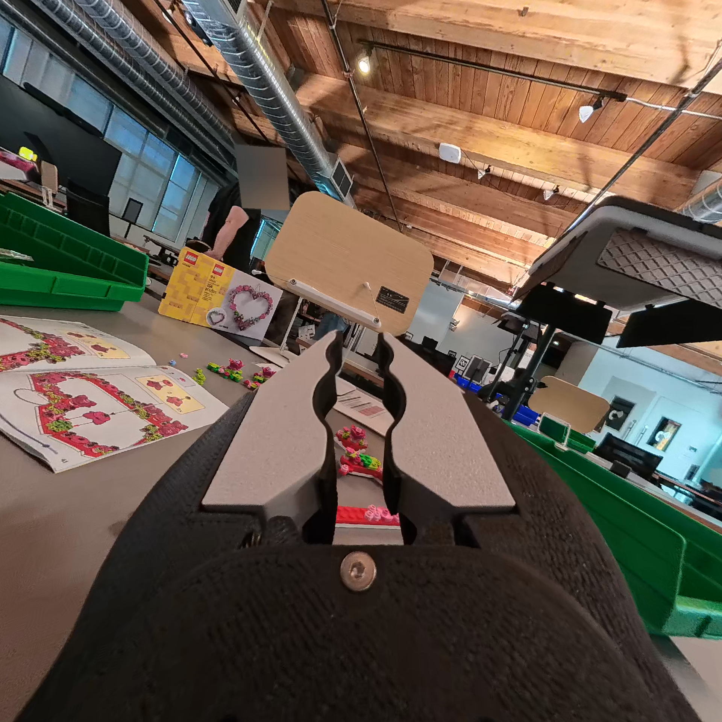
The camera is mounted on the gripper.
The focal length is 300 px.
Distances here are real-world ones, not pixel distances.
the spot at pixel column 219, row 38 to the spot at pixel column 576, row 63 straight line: 277 cm.
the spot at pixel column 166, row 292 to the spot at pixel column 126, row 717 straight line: 66 cm.
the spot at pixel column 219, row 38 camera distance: 255 cm.
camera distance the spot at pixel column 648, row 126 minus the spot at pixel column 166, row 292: 198 cm.
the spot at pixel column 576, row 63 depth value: 199 cm.
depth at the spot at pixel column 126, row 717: 4 cm.
